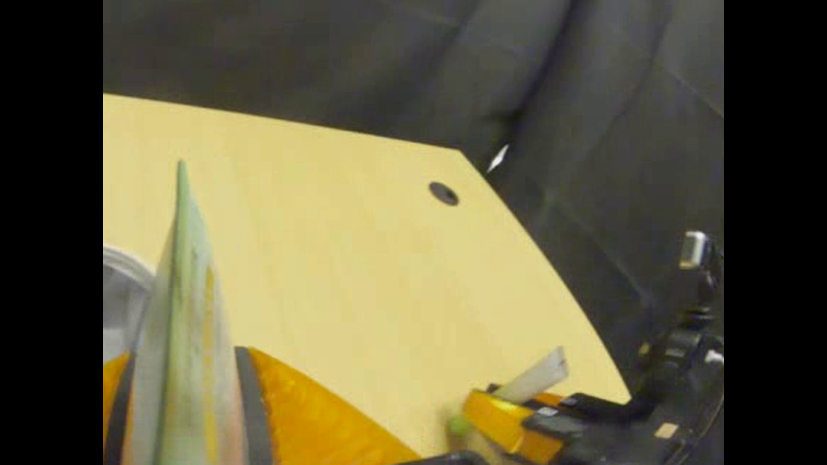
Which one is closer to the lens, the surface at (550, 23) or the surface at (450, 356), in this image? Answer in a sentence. Between the surface at (550, 23) and the surface at (450, 356), the one that comes first in depth is the surface at (450, 356).
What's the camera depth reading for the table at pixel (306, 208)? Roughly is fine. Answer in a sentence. The range from the camera to the table at pixel (306, 208) is 23 in.
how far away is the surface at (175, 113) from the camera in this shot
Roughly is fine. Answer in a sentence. From the look of it, the surface at (175, 113) is 23 in from the camera.
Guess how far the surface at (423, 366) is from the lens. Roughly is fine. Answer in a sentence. In this image, the depth of the surface at (423, 366) is roughly 19 in.
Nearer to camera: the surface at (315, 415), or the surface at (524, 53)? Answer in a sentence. Comparing the surface at (315, 415) and the surface at (524, 53), the smaller distance from the camera belongs to the surface at (315, 415).
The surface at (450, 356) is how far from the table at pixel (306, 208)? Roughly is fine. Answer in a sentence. As the crow flies, the table at pixel (306, 208) to the surface at (450, 356) is 11 in.
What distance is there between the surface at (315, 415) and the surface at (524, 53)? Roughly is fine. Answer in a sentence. A straight line from the surface at (315, 415) to the surface at (524, 53) would be 42 in long.
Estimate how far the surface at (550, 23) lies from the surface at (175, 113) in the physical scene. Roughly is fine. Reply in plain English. Straight-line distance, the surface at (175, 113) to the surface at (550, 23): 34 in.
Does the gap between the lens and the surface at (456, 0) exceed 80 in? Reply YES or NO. NO.
